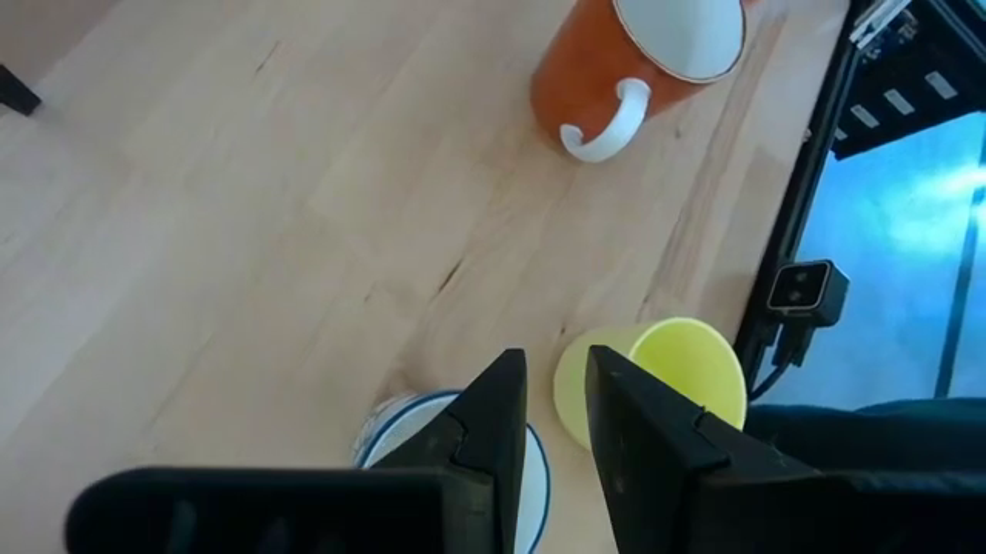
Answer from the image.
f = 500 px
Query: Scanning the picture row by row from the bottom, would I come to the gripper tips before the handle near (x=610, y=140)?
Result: Yep
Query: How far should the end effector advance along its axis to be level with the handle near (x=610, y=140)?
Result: 190 mm
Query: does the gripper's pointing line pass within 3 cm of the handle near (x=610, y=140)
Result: Nope
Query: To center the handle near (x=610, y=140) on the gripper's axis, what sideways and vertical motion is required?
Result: Right: 52 mm, up: 35 mm
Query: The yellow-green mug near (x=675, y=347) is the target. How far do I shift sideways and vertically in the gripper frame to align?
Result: Right: 94 mm, down: 81 mm
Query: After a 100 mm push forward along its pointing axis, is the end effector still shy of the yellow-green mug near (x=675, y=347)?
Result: Yep
